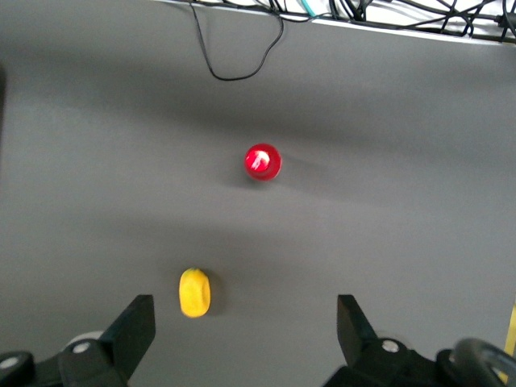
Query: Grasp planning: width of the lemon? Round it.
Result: I'd put it at 5 cm.
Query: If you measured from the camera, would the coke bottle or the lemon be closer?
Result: The coke bottle.
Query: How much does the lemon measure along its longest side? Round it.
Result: It measures roughly 8 cm.
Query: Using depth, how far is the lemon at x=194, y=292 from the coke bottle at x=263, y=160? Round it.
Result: Approximately 26 cm.
